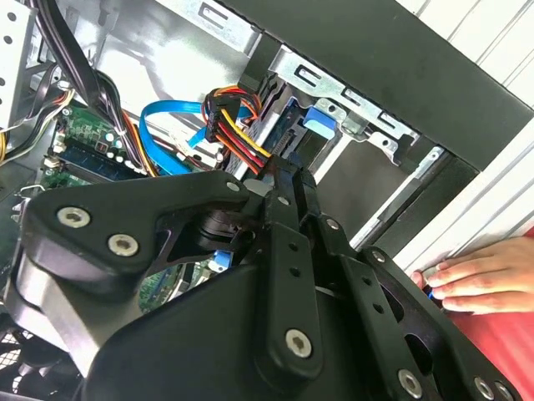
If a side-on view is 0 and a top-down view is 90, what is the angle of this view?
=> Roughly 59 deg.
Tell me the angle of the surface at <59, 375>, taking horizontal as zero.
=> Roughly 60 deg.
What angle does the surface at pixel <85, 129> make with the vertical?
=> Roughly 89 deg.
